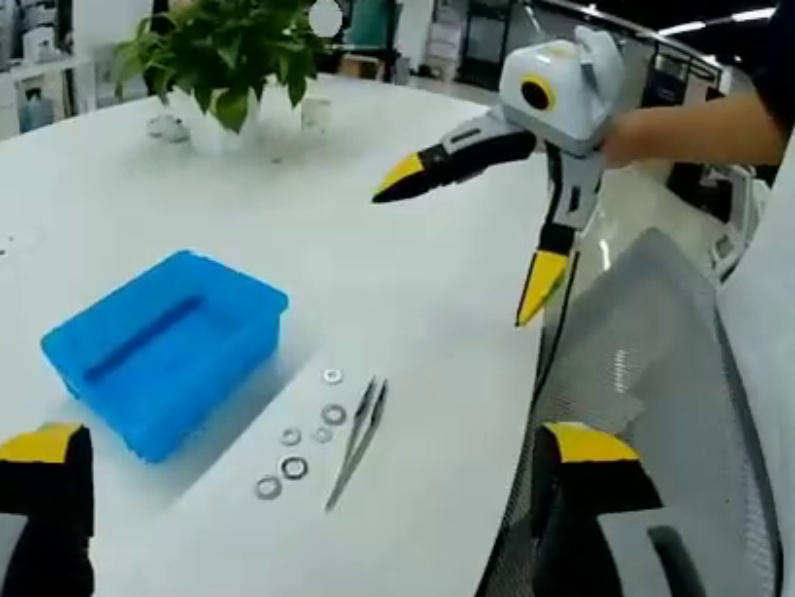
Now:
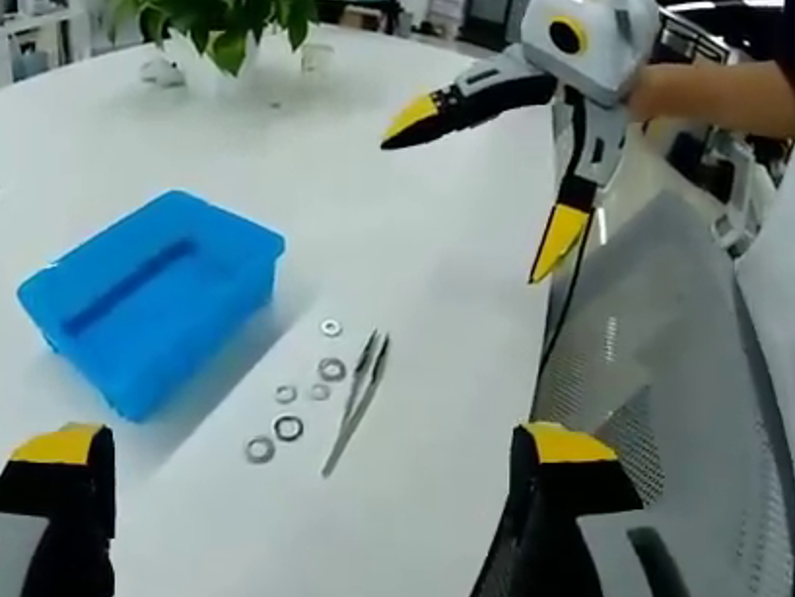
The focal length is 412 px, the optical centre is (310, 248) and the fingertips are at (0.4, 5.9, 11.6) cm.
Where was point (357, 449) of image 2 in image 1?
[357, 487]
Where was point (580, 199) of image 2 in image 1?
[559, 244]
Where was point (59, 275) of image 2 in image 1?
[80, 327]
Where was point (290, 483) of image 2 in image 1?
[296, 518]
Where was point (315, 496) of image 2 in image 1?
[319, 531]
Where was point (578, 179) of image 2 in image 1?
[556, 226]
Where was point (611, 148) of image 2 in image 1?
[587, 195]
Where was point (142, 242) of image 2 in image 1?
[156, 298]
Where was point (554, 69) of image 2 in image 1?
[529, 125]
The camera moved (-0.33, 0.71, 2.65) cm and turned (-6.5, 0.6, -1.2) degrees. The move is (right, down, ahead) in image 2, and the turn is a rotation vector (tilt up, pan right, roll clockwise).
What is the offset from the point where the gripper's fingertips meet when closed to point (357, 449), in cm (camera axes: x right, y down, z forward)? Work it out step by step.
In image 1: (357, 487)
Lens distortion: too large to triangulate
Estimated depth ≈ 23.3 cm
Right of the camera ≈ 2.9 cm
Down from the camera ≈ 12.5 cm
Offset = (right, down, depth) - fingertips = (2.9, 12.5, 23.3) - (0.4, 5.9, 11.6) = (2.5, 6.6, 11.7) cm
If I closed now, would that point be between the fingertips? no
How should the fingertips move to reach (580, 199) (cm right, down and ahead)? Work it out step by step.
In image 1: (559, 244)
Lens distortion: too large to triangulate
Estimated depth ≈ 22.1 cm
Right of the camera ≈ 17.2 cm
Down from the camera ≈ -3.1 cm
Offset = (right, down, depth) - fingertips = (17.2, -3.1, 22.1) - (0.4, 5.9, 11.6) = (16.8, -9.0, 10.5) cm
If I closed now, would that point be between the fingertips? no
